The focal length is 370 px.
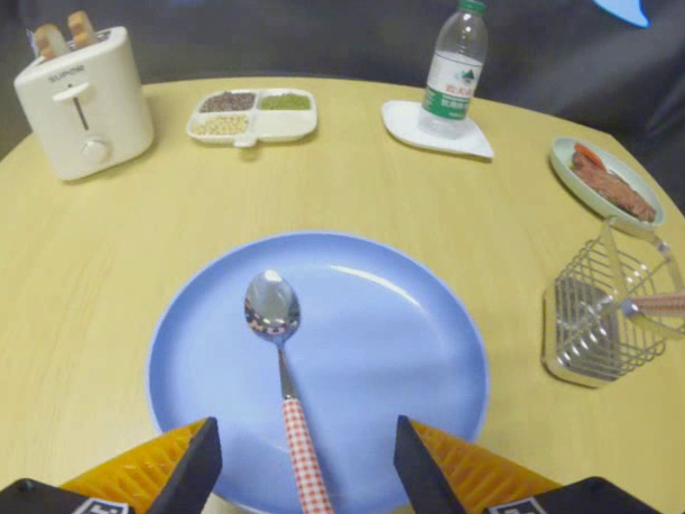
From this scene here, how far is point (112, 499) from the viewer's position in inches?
2.54

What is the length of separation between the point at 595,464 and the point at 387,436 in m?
0.170

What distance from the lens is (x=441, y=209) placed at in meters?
0.351

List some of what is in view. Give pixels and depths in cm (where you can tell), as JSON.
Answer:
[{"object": "spoon", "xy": [287, 392], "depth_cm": 19.0}, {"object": "clear bottle", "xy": [456, 66]}, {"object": "wire holder", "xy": [599, 326]}, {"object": "pale green dish", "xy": [603, 183], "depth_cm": 39.5}, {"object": "white divided tray", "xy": [252, 115], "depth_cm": 41.0}, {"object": "round wooden table", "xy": [21, 312], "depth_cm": 21.7}]

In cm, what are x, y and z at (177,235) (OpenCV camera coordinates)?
(-13.9, -2.3, 29.0)

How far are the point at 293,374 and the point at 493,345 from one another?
0.148 metres

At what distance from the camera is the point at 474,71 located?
37.4cm

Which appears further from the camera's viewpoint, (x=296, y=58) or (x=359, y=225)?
(x=296, y=58)

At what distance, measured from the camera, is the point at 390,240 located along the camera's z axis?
31.2 centimetres

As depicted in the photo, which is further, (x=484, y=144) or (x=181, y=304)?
(x=484, y=144)

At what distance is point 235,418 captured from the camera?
0.615ft

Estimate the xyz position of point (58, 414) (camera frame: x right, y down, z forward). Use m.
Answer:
(-0.192, 0.119, 0.171)

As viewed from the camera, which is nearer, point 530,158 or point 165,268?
point 165,268

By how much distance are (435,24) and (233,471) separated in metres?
0.783

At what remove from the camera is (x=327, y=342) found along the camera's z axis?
0.231 metres

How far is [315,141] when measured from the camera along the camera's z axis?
1.348 feet

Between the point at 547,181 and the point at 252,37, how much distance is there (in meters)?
0.585

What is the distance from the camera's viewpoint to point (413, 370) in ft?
0.723
